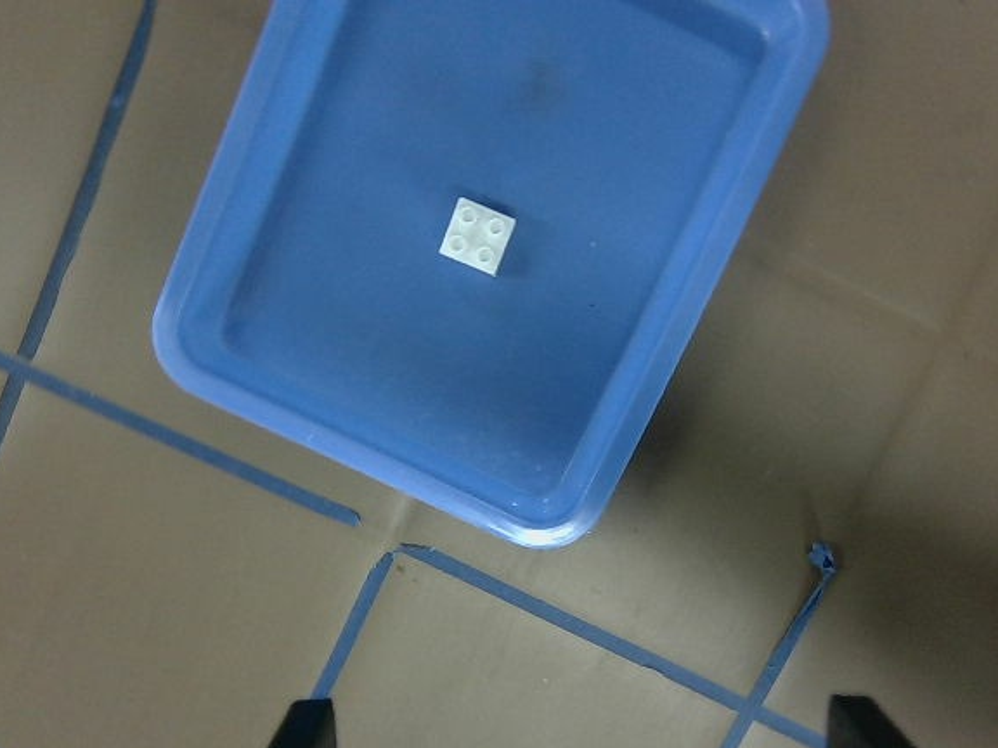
For my lab report, what is the width of the white block seen at 477,234 in inches? Digits only. 1.3
Along the viewing direction, how far away is the white block seen at 477,234 in inches? Digits only. 17.1
depth of the blue tray seen at 619,125
Answer in inches. Digits only. 17.5
